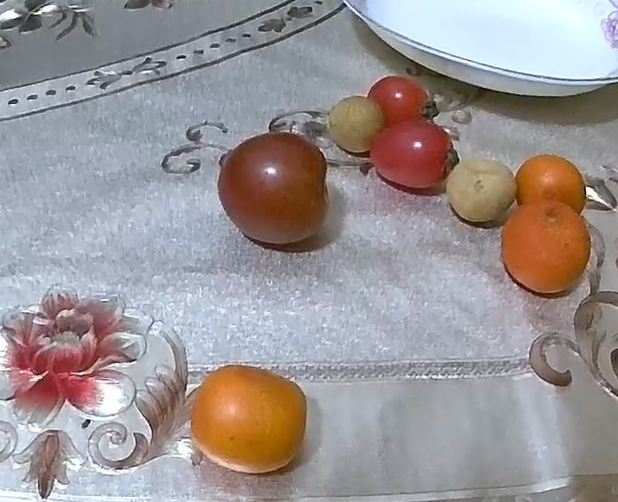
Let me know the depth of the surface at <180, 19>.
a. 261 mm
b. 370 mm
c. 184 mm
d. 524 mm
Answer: b.
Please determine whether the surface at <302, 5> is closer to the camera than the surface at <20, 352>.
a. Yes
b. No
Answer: b.
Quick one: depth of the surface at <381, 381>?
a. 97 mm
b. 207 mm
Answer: b.
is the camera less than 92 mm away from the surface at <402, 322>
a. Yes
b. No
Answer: b.
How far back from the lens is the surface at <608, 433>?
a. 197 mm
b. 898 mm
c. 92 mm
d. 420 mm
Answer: a.
